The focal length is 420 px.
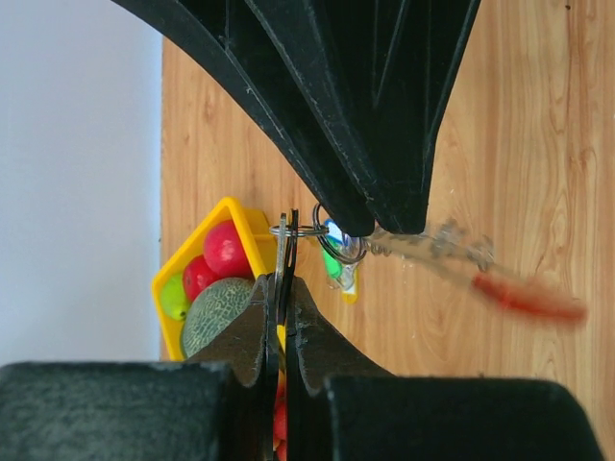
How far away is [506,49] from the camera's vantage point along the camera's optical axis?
1.180ft

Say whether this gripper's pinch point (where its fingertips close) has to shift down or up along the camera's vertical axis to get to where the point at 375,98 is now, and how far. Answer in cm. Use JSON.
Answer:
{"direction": "up", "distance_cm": 5.1}

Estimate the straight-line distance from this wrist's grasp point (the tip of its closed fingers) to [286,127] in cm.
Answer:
5.9

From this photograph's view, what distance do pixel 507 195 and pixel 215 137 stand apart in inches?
17.17

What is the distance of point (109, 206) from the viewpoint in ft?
2.330

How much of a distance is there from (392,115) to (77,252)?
0.699 metres

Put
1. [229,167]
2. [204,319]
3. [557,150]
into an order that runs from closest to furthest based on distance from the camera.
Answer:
[557,150] → [204,319] → [229,167]

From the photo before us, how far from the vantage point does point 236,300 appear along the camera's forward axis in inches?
18.13

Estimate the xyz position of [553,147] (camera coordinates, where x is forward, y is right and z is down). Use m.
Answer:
(0.336, 0.193, -0.066)

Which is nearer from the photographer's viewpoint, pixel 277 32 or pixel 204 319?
pixel 277 32

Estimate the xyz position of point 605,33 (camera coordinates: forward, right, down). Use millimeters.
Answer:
(315, 218, -145)

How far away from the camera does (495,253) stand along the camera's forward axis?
36.4 cm

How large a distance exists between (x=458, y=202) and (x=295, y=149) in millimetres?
303

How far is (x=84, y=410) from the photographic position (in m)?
0.030

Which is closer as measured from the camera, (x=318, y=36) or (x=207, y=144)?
(x=318, y=36)

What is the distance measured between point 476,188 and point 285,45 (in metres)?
0.321

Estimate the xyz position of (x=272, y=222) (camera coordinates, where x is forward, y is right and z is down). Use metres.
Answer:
(0.552, -0.048, -0.011)

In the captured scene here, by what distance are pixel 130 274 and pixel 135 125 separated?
27.2 centimetres

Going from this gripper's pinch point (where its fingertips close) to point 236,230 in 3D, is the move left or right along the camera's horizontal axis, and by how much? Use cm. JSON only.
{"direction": "left", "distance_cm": 7.7}

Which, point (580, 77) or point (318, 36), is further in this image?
point (580, 77)

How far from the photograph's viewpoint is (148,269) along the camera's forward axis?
2.502ft

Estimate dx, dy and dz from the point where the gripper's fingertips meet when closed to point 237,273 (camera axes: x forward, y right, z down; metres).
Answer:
(0.363, -0.078, 0.034)

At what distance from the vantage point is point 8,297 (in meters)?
0.599

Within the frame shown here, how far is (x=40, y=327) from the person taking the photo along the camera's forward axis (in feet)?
2.069

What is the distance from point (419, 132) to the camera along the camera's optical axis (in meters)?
0.113

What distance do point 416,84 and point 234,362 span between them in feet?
0.274

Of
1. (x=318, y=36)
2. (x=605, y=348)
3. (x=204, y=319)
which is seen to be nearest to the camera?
(x=318, y=36)
